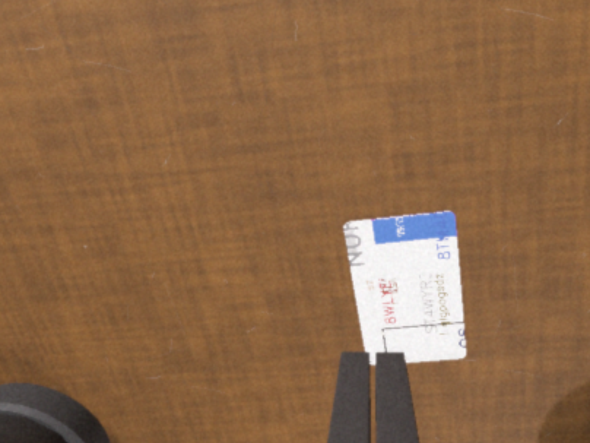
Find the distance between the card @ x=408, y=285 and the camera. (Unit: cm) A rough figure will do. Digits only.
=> 26
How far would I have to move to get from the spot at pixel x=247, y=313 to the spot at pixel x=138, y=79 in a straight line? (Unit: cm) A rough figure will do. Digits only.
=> 13
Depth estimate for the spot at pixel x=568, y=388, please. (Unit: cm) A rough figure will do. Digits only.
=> 27
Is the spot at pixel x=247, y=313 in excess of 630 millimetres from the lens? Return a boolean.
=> False
